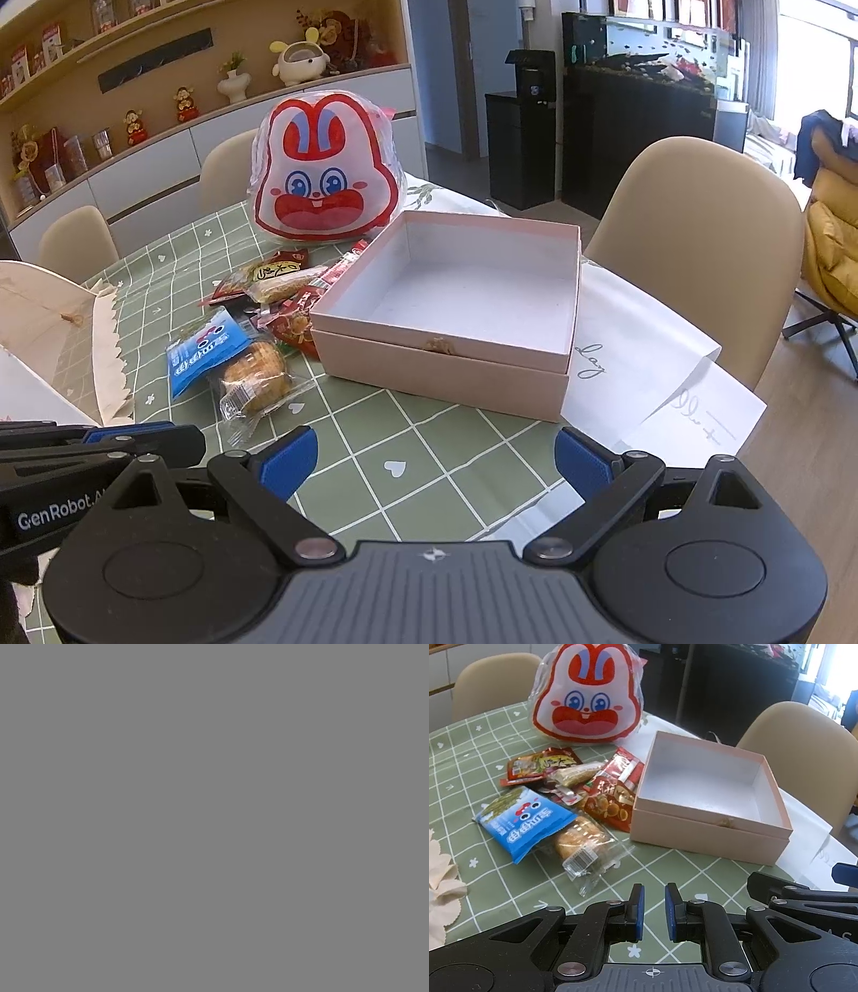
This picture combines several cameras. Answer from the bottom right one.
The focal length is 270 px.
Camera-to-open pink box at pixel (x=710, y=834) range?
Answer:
approx. 0.330 m
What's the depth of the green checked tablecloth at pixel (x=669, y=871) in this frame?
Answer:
approx. 0.322 m
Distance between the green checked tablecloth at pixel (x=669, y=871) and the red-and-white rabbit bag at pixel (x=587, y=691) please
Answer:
approx. 0.342 m
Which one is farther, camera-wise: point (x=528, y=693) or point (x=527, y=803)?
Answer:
point (x=528, y=693)
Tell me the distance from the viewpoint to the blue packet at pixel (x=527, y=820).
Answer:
approx. 0.311 m
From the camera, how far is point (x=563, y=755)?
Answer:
approx. 0.453 m
